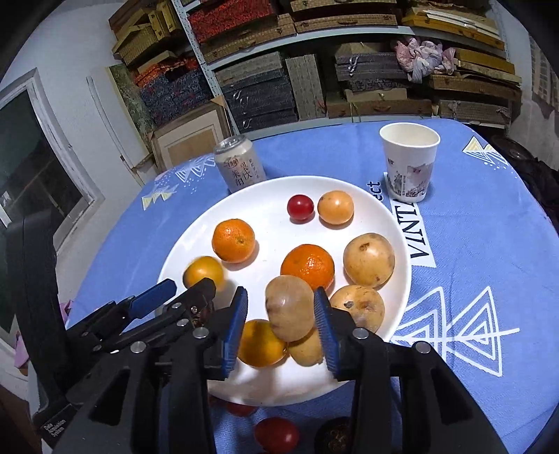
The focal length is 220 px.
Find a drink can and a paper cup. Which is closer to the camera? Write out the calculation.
Drink can: at (239, 166), depth ≈ 29.5 cm
Paper cup: at (404, 178), depth ≈ 20.9 cm
Compare the depths: 20.9 < 29.5
Closer to the camera: paper cup
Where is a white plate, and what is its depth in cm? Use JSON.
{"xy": [286, 383], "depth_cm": 13.0}
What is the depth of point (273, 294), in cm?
13.1
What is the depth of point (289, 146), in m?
0.402
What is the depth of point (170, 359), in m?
0.067
